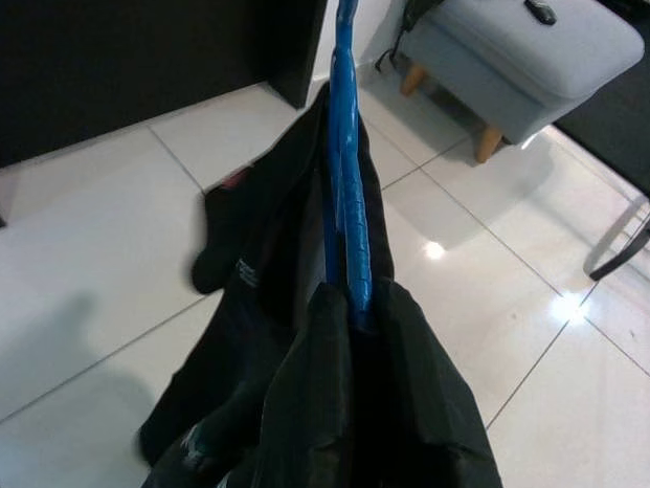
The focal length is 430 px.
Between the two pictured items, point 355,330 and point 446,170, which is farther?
point 446,170

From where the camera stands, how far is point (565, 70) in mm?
937

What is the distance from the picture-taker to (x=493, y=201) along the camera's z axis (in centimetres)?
114.4

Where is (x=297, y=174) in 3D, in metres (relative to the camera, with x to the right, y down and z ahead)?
(-0.010, -0.024, 0.146)

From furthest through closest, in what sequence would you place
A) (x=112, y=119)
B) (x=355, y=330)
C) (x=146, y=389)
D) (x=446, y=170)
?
(x=446, y=170)
(x=112, y=119)
(x=146, y=389)
(x=355, y=330)

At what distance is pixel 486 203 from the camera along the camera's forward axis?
113.0cm

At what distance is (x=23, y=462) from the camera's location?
1.916 feet

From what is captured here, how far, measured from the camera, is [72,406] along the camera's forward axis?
0.636m

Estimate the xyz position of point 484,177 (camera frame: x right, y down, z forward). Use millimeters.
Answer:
(445, -187, 1189)

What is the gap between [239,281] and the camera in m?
0.182

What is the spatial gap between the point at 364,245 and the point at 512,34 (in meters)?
1.073

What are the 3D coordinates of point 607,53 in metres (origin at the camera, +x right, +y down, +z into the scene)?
(0.698, -0.469, 1.043)

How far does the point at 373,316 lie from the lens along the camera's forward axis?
86mm

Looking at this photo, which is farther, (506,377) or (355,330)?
(506,377)

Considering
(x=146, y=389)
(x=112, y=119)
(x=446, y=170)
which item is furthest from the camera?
(x=446, y=170)

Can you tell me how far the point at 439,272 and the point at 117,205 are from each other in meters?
0.693

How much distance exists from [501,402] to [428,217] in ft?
1.454

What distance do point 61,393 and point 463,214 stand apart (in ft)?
3.028

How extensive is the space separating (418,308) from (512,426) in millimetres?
863

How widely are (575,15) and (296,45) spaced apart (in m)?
0.752

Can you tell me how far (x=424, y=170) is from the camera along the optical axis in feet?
3.728

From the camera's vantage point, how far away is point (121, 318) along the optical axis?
0.726m

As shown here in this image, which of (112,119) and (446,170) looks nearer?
(112,119)
